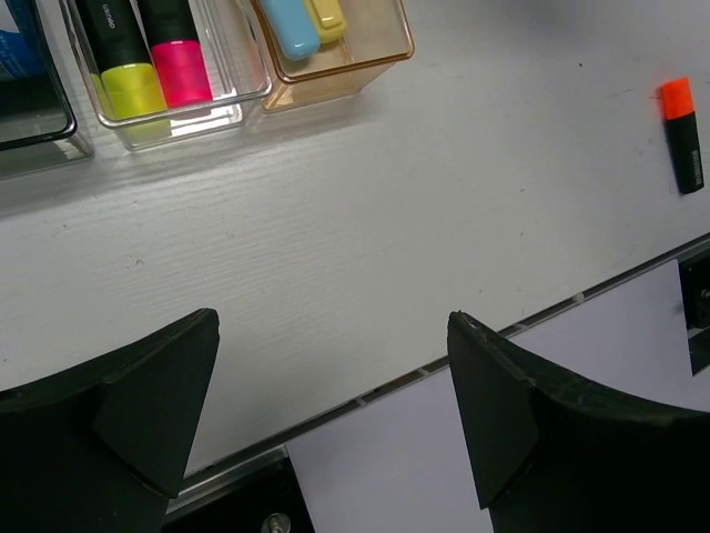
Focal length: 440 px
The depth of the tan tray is 224 mm.
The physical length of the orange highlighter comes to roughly 104 mm.
